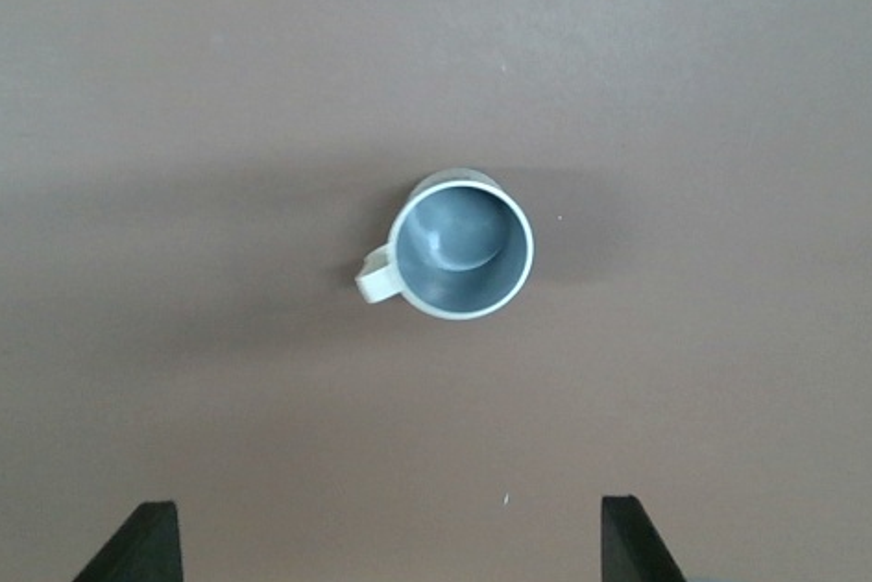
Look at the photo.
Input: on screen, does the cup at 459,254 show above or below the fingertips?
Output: Above
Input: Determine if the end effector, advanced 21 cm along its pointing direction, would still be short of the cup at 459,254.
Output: Yes
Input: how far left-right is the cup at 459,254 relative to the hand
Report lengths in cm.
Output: Right: 3 cm
